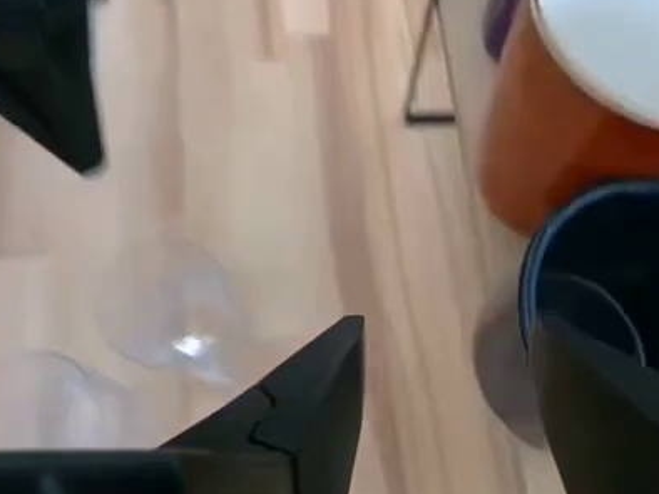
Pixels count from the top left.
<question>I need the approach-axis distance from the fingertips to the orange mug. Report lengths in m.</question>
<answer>About 0.094 meters along the axis.</answer>
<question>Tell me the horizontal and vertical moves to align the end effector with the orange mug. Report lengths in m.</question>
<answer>0.069 meters right and 0.048 meters up should do it.</answer>
